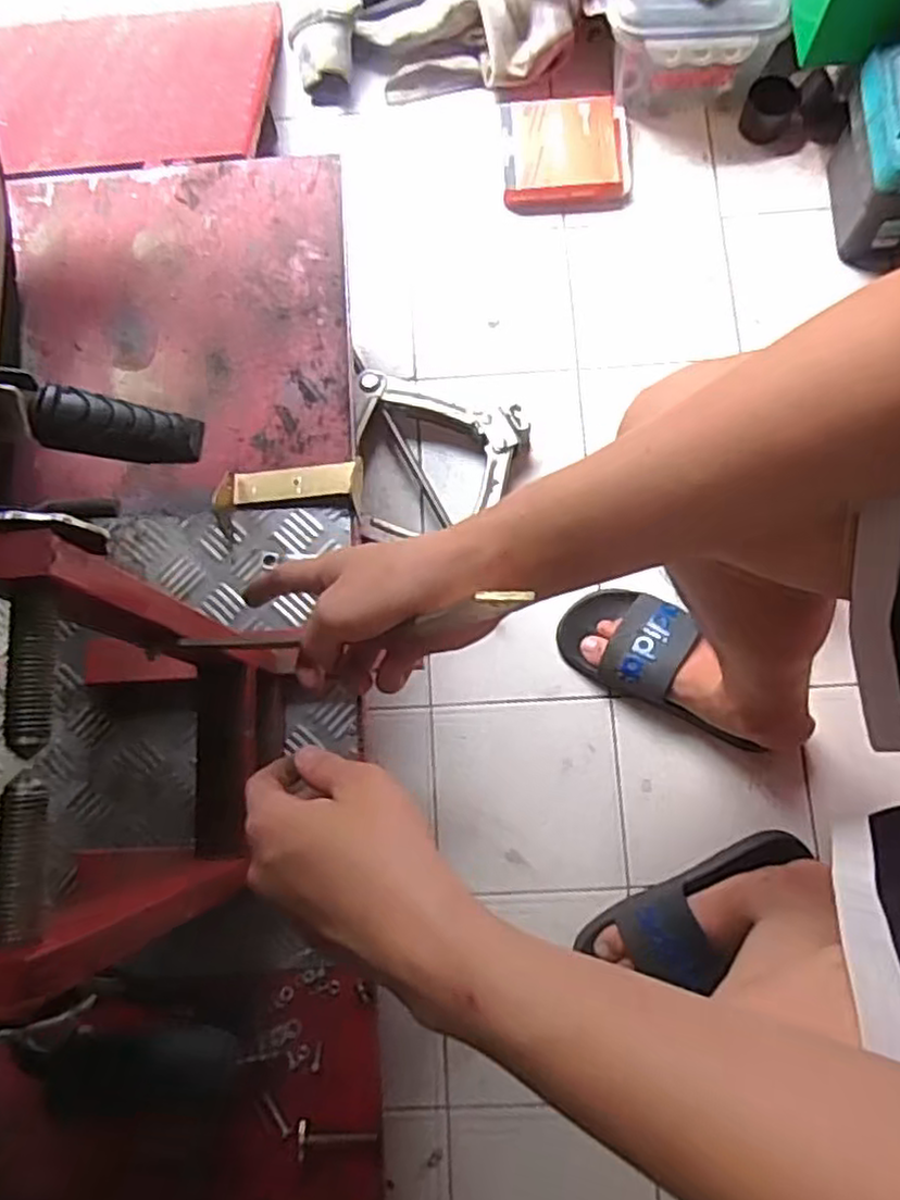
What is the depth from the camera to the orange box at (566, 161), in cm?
97.0
